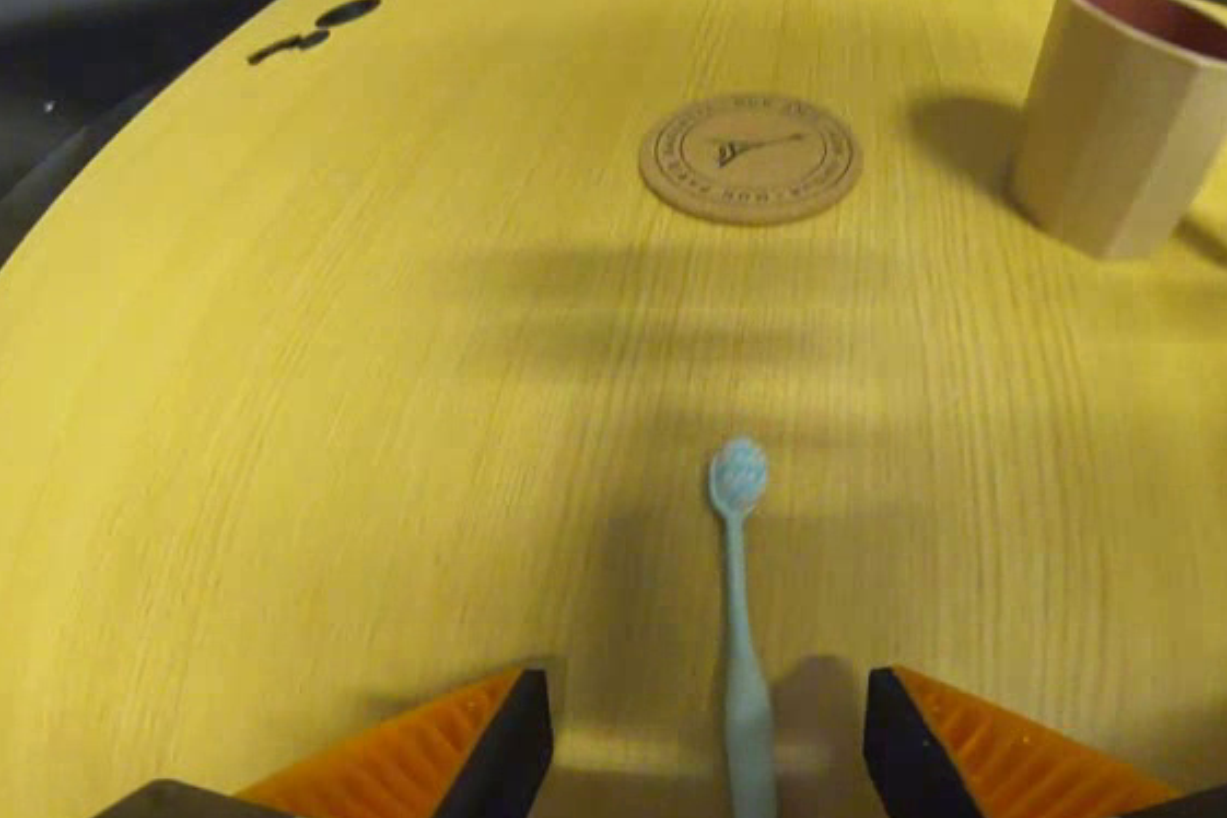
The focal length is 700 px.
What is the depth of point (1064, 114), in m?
0.19
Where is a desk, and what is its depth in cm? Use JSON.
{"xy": [300, 407], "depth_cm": 21.6}
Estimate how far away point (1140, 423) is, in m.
0.19
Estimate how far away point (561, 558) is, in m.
0.18
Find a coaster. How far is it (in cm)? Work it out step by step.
Position in the image: (751, 160)
Edge pixels: (639, 160), (860, 160)
Size in the image = 860 - 639 = 221 px
Physical size ≈ 9.1 cm
Distance = focal length · physical size / size in the image = 700 · 9.1 / 221 = 28.8 cm
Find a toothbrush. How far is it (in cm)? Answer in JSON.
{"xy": [746, 709], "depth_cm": 14.8}
